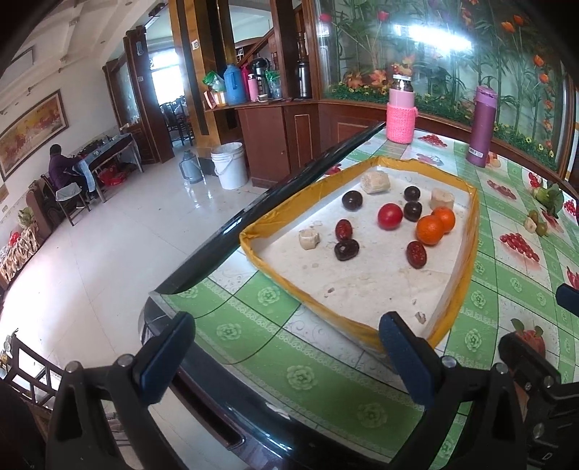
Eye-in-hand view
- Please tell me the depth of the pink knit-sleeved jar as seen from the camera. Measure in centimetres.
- around 42.1 centimetres
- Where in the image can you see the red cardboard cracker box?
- not found
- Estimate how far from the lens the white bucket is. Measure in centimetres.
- around 175.1 centimetres
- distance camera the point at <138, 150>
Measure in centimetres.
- around 272.4 centimetres
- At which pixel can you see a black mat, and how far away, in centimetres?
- no black mat in this image
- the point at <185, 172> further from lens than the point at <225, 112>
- yes
